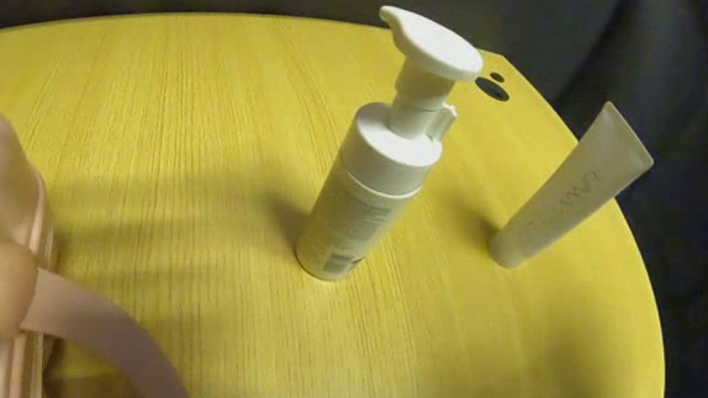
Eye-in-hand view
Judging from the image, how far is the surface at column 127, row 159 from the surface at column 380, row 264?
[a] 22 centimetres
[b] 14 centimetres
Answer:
[a] 22 centimetres
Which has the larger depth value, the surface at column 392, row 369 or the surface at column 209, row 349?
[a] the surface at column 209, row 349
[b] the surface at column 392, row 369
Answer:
[b] the surface at column 392, row 369
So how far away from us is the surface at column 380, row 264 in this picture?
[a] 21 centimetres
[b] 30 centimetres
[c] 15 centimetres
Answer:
[b] 30 centimetres
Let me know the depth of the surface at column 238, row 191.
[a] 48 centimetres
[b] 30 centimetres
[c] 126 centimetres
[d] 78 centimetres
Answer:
[b] 30 centimetres
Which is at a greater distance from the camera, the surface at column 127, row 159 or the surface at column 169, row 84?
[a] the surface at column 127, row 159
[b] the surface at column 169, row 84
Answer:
[b] the surface at column 169, row 84
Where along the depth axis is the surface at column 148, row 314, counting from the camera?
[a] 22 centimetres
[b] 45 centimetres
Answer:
[a] 22 centimetres
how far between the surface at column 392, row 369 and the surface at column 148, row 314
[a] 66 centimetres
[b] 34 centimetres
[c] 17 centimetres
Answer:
[c] 17 centimetres
